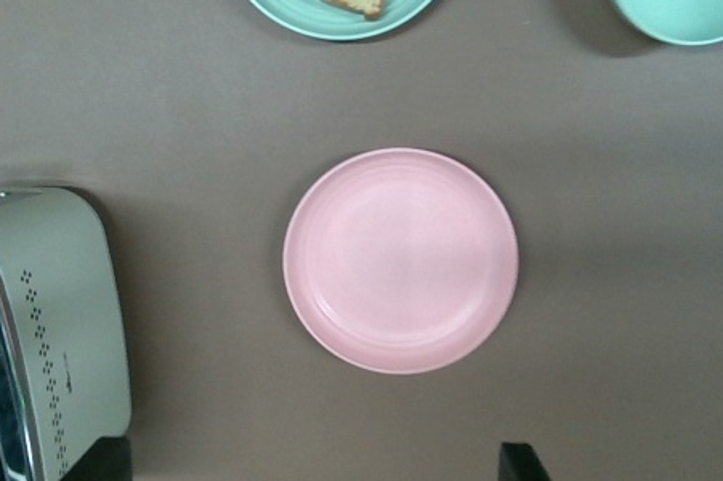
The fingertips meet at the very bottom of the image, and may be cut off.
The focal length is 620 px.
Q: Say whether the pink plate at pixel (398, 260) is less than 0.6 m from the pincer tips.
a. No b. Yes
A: b
